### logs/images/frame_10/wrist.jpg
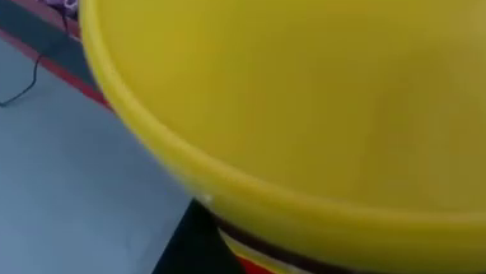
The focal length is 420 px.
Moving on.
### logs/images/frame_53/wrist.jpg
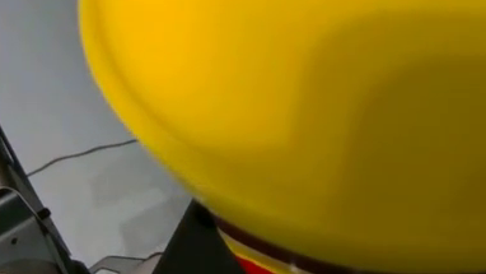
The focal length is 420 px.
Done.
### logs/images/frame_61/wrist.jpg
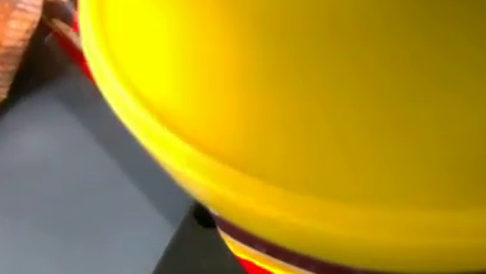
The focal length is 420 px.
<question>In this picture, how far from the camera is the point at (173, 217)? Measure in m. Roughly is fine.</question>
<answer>Looks like 0.3 m.</answer>
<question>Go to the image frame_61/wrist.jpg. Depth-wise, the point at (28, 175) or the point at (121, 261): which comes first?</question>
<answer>That would be the point at (121, 261).</answer>
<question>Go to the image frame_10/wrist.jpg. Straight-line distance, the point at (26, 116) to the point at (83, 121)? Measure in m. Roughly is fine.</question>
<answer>My estimate is 0.2 m.</answer>
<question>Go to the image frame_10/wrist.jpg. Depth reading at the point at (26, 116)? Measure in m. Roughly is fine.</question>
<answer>Around 1.5 m.</answer>
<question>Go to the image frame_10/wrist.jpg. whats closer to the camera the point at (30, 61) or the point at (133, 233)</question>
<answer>Should be the point at (133, 233).</answer>
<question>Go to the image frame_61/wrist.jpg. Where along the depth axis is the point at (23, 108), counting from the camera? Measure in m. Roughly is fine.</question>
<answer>Around 0.3 m.</answer>
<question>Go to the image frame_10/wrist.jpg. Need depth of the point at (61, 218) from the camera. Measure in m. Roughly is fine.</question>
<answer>Estimated at 1.4 m.</answer>
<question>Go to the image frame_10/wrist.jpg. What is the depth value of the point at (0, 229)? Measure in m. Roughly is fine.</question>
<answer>Approximately 1.4 m.</answer>
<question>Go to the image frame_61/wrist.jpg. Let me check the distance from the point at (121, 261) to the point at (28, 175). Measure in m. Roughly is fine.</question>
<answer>Around 0.1 m, point to point.</answer>
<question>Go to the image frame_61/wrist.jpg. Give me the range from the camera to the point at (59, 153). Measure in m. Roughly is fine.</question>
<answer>It's 0.3 m away.</answer>
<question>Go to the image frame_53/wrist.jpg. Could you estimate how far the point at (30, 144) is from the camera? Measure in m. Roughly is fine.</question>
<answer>Its depth is about 1.5 m.</answer>
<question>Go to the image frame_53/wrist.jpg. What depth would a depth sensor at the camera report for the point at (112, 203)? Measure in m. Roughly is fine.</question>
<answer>Estimated at 1.3 m.</answer>
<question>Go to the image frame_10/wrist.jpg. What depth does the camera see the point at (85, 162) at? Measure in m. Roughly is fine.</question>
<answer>Depth: 1.4 m.</answer>
